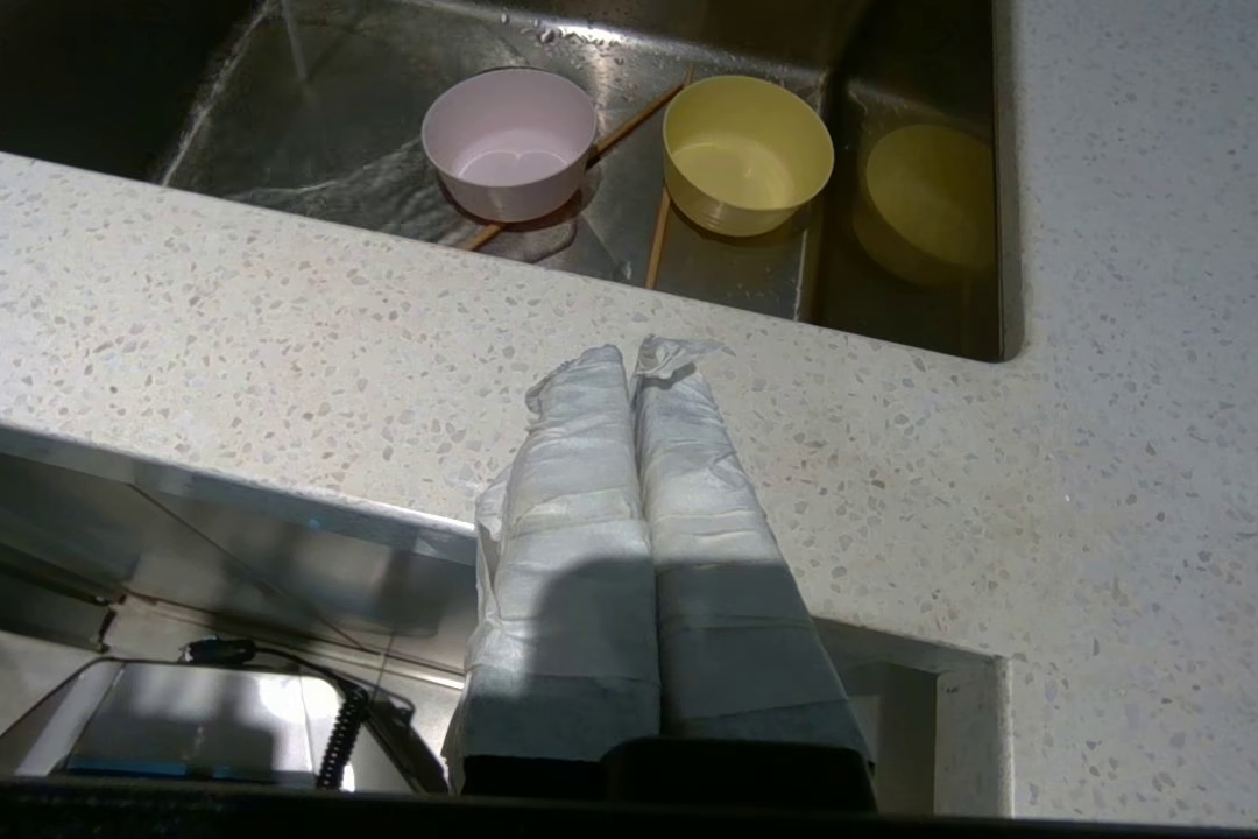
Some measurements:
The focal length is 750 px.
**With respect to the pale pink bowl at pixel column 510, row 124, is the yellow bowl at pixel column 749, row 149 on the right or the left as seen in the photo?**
right

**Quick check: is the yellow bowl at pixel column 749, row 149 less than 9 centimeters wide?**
nope

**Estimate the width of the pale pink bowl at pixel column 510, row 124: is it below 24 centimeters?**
yep

